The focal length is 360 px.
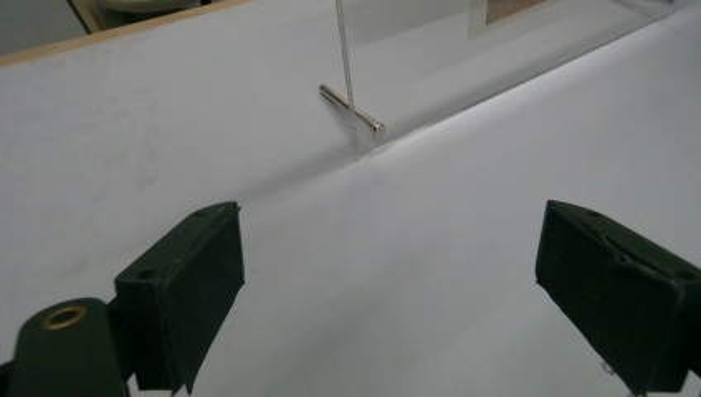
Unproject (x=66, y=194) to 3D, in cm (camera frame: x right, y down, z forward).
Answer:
(-16.0, -0.3, 20.0)

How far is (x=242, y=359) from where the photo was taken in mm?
145

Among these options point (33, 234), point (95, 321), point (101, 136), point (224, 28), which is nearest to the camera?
point (95, 321)

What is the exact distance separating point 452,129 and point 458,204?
0.06 meters

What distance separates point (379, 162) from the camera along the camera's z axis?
211 millimetres

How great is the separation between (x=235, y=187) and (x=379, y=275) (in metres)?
0.10

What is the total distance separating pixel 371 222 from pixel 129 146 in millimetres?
160

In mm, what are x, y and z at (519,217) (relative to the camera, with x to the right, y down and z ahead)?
(88, 10, 186)

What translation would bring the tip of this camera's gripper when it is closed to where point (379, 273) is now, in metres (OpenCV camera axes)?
(0.004, 0.028, 0.054)

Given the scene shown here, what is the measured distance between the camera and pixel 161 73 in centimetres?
27.2

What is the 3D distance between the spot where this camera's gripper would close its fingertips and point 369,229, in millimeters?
70

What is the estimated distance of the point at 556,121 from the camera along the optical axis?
0.23 metres

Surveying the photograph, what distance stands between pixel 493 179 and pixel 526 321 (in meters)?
0.08

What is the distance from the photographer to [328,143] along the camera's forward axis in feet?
0.73

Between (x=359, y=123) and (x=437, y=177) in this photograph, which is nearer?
(x=437, y=177)

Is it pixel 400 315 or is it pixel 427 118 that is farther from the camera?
pixel 427 118

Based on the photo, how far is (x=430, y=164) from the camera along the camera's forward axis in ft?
0.69

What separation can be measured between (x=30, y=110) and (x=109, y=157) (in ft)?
0.29

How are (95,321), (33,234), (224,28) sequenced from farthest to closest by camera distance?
(224,28) > (33,234) > (95,321)

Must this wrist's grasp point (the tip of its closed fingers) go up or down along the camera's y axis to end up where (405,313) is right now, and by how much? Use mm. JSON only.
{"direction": "down", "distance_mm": 42}

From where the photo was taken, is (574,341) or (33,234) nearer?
(574,341)

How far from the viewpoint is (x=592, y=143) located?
0.22 metres

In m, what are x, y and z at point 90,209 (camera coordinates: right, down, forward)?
(-0.142, 0.006, 0.193)

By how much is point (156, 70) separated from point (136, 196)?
12.7cm

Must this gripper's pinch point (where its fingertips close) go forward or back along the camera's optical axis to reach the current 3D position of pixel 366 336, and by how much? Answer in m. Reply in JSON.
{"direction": "forward", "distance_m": 0.037}

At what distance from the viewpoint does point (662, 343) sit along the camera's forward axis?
0.06m

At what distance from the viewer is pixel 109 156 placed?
218 mm
